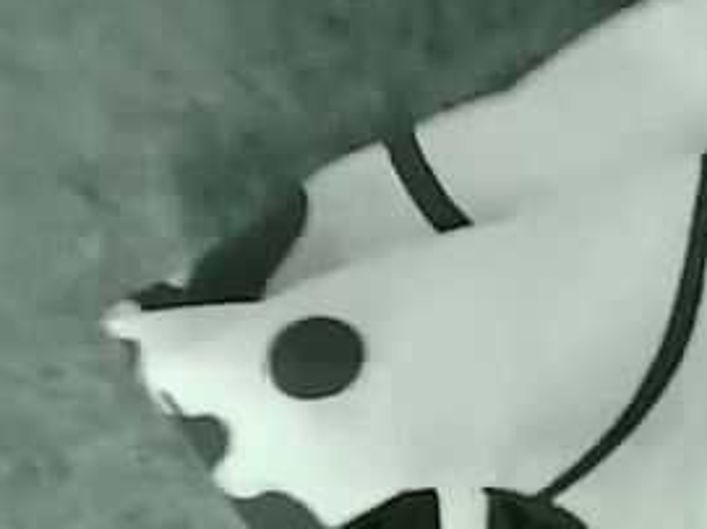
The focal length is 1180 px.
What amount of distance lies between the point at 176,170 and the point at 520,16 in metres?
0.05

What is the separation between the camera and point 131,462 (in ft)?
0.60

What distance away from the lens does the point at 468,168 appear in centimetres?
15.9

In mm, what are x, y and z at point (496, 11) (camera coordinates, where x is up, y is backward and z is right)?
(35, -162, 20)

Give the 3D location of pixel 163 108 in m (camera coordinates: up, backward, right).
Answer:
(0.022, -0.172, -0.026)

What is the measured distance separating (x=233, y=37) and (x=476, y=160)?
3.8 cm

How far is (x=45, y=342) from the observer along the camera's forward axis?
0.594 feet

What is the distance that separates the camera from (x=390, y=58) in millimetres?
166

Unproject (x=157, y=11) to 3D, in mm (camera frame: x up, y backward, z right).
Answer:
(35, -170, -27)

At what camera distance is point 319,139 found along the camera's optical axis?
0.17m

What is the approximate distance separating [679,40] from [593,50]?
11 mm

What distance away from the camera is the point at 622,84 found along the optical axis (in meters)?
0.15

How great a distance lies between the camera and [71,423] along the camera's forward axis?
18.3cm

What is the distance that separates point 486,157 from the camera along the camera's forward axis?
0.16 meters

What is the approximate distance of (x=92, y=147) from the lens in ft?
0.57
